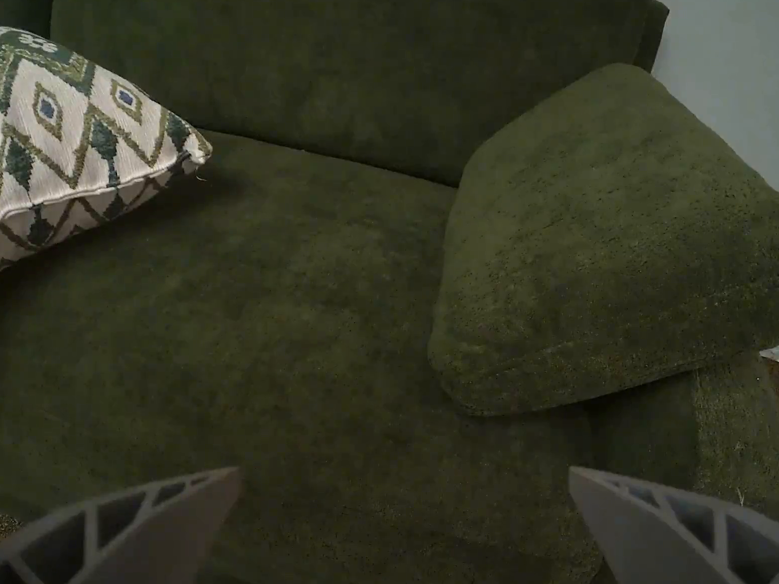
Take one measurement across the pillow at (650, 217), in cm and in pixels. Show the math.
Physical size: about 25.1 cm
Edges: (442, 278), (766, 184)
Size in pixels = sqrt((766 - 442)^2 + (278 - 184)^2) = 337 px
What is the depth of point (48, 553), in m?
0.07
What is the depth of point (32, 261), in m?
0.48
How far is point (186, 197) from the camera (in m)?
0.61
